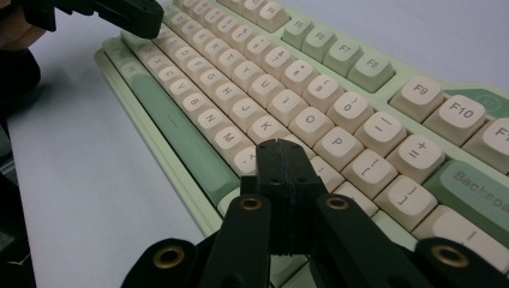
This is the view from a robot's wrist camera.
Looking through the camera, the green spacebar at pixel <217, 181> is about 13.2 centimetres away.
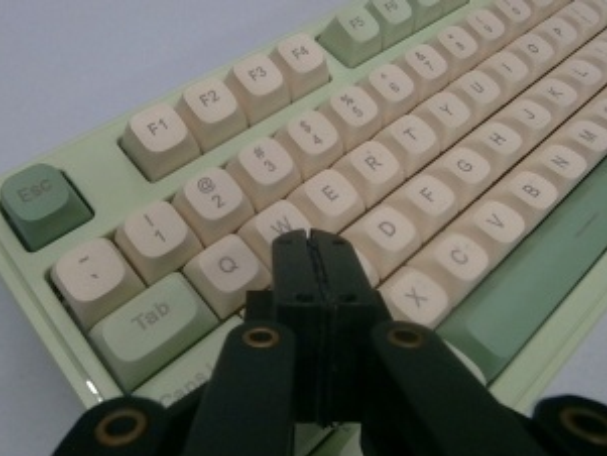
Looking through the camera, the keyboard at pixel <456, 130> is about 14.8 centimetres away.
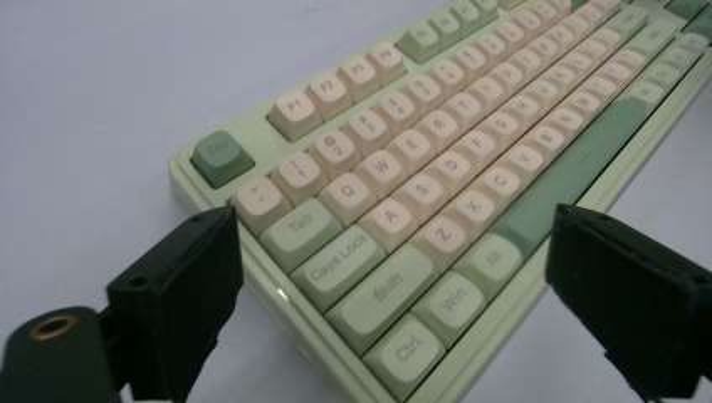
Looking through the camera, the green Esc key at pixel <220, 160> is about 14.2 centimetres away.
